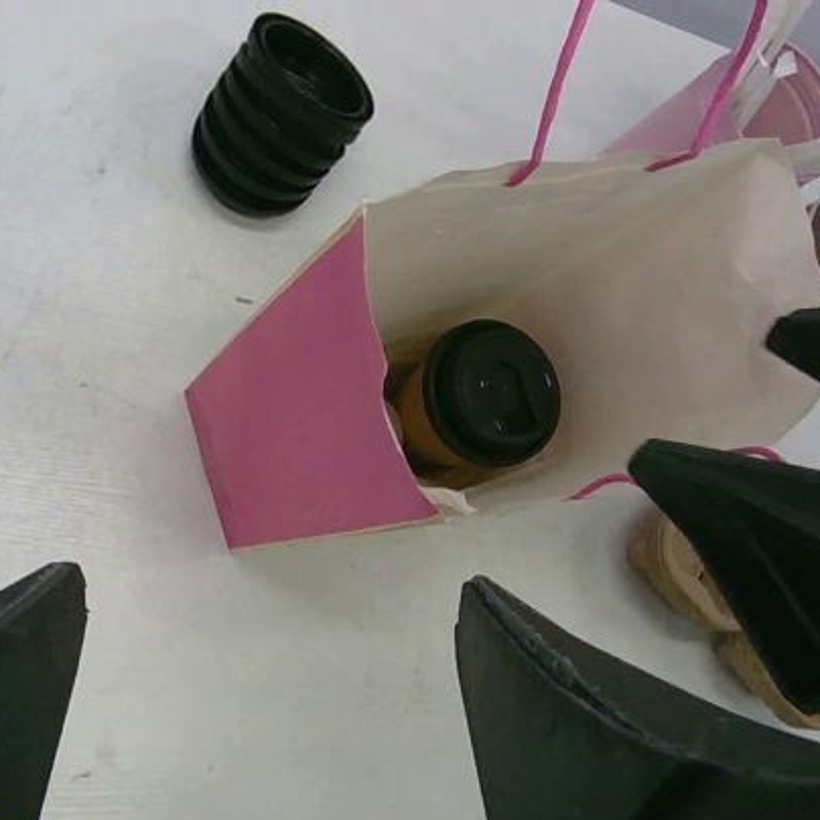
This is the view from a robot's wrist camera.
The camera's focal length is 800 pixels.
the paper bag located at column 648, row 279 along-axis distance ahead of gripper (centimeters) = 27.0
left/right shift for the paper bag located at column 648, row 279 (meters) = right by 0.185
